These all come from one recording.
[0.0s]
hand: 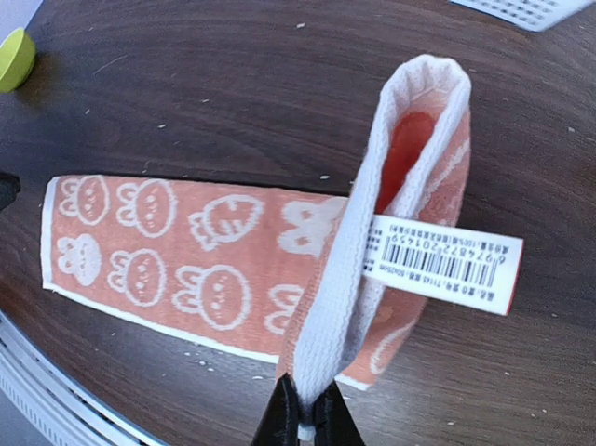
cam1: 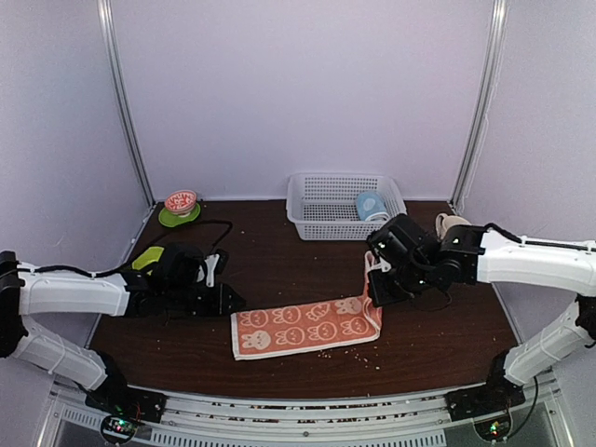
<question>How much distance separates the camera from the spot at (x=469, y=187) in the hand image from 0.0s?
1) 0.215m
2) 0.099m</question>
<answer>1</answer>
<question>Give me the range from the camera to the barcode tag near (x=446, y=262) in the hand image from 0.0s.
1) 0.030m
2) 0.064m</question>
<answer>2</answer>
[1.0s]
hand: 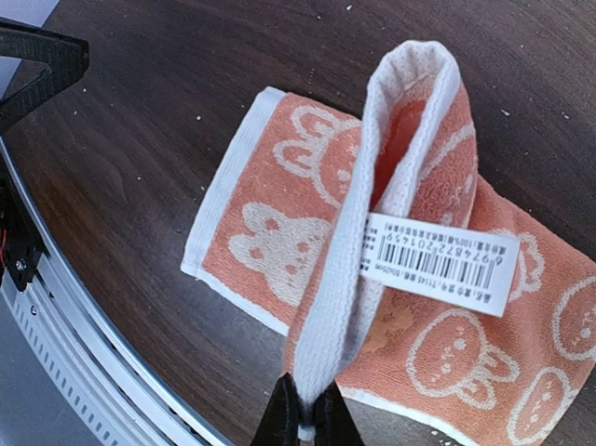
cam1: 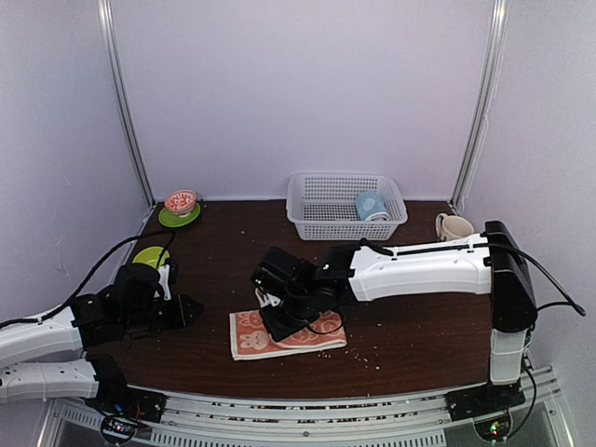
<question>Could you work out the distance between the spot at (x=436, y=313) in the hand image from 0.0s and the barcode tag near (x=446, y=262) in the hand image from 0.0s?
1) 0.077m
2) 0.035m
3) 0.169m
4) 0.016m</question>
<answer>3</answer>
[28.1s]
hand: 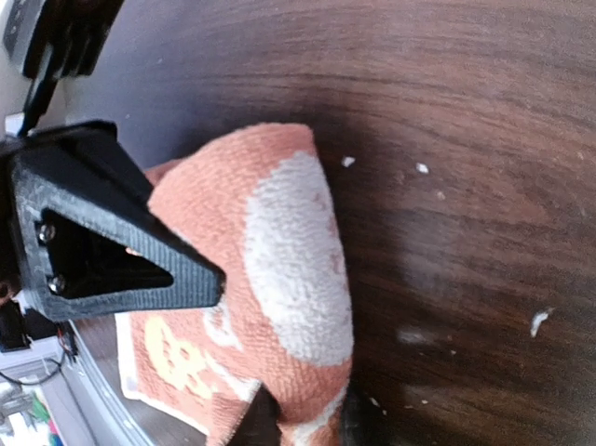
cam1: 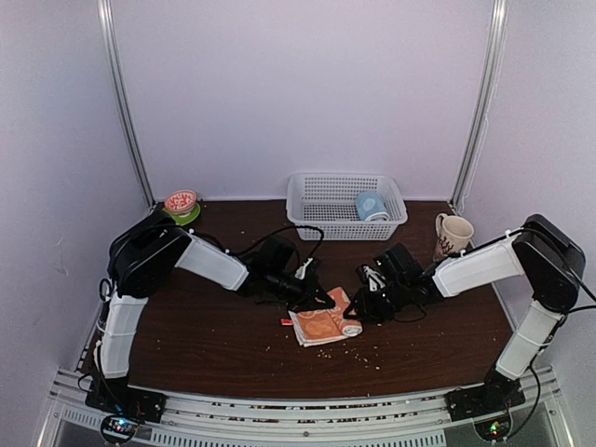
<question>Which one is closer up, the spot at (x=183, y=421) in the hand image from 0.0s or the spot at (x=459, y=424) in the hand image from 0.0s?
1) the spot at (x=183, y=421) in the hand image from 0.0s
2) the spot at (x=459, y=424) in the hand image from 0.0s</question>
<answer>2</answer>
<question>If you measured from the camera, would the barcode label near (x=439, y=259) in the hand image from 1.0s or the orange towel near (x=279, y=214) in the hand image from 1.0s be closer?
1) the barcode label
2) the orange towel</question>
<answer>1</answer>
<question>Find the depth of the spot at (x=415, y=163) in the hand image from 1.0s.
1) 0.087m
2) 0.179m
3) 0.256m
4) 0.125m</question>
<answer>1</answer>
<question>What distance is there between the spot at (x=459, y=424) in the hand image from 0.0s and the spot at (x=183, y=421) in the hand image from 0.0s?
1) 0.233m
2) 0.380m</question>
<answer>1</answer>
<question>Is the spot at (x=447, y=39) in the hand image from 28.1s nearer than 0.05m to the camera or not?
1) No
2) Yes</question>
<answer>1</answer>
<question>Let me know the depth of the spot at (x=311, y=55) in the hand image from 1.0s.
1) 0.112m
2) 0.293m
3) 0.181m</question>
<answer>3</answer>
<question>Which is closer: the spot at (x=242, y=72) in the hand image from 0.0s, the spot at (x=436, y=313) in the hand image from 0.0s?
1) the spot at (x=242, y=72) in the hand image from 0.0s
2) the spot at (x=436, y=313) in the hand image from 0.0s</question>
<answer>2</answer>
